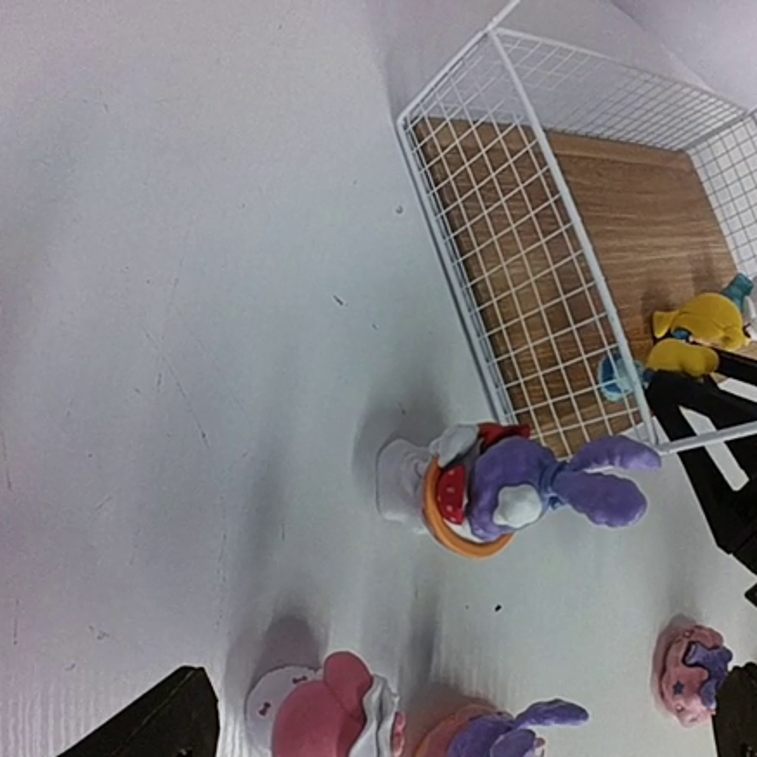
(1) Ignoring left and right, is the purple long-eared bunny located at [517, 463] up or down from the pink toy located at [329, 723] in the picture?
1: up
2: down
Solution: 1
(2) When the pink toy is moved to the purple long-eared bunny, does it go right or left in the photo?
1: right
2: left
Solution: 1
